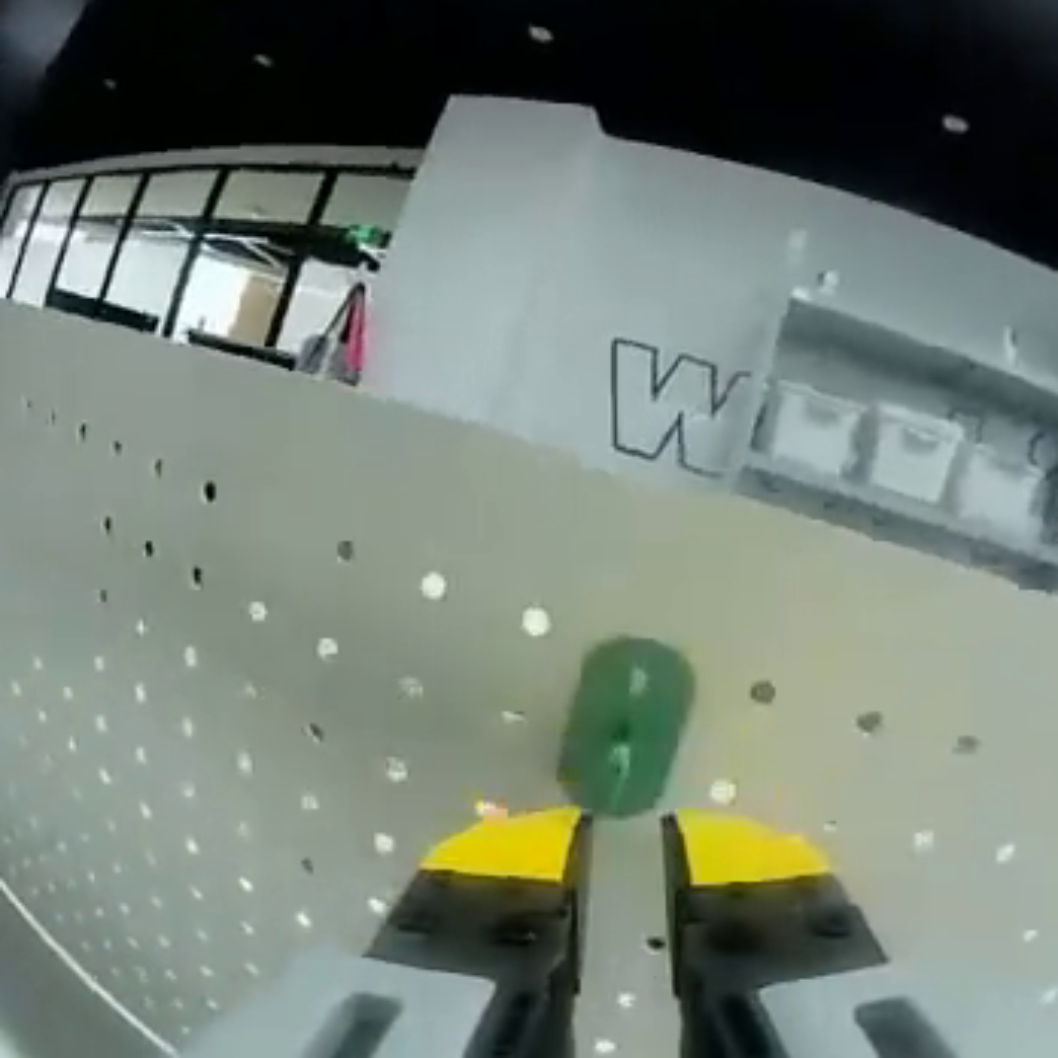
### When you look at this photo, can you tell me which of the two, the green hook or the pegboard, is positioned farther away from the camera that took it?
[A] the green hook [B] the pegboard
B

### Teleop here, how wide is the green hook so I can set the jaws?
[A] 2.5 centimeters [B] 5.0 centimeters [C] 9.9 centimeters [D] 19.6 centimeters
A

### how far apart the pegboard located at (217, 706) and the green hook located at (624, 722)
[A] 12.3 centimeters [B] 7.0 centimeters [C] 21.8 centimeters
A

